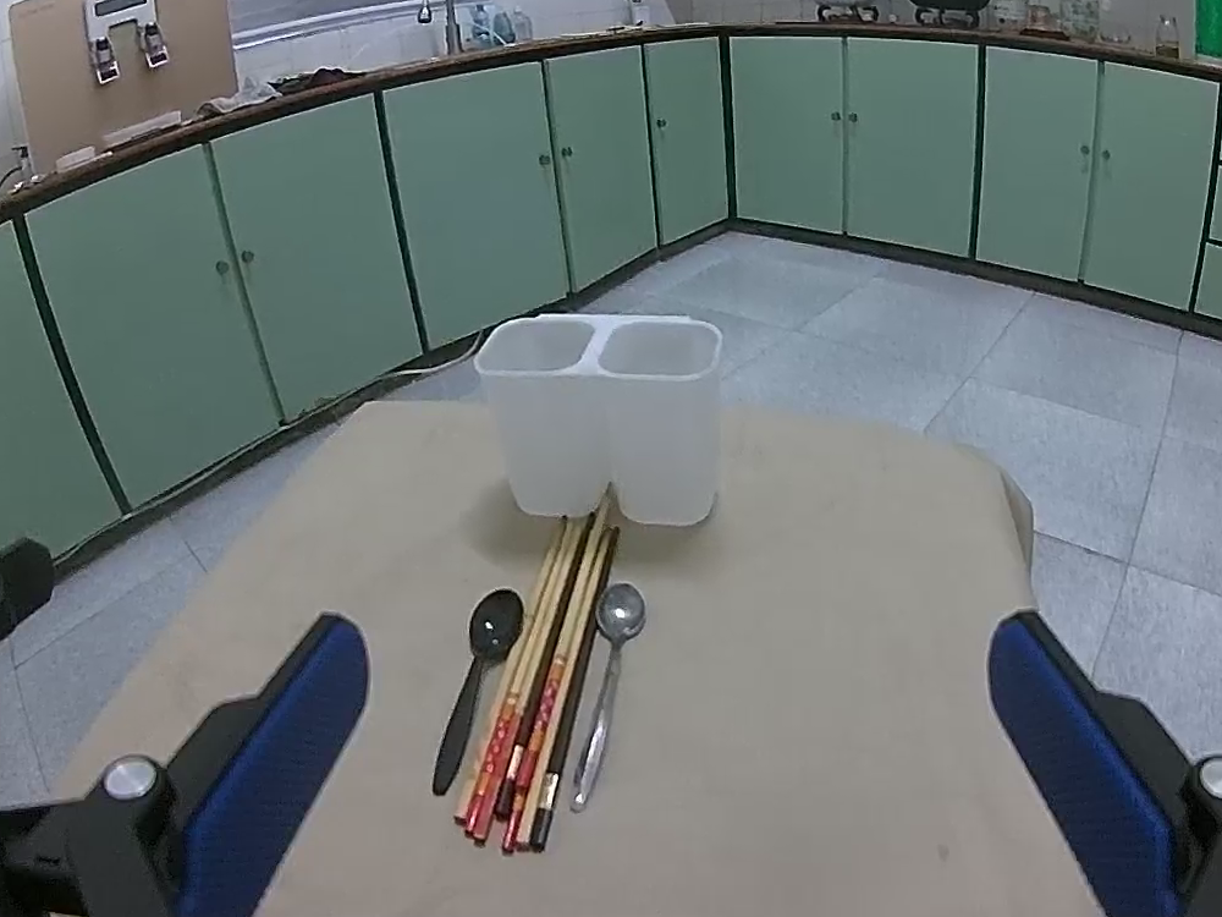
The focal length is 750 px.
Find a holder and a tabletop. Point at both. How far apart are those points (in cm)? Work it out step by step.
Holder: at (604, 433), depth: about 47.7 cm
Tabletop: at (799, 836), depth: about 30.2 cm
Gap in the image plane: about 21.0 cm
Depth gap = 47.7 - 30.2 = 17.5 cm
Total distance = sqrt(gap in the image plane^2 + depth gap^2) = sqrt(21.0^2 + 17.5^2) = 27.3 cm
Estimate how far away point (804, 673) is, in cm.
39.0
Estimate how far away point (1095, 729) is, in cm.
7.9
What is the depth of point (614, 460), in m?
0.49
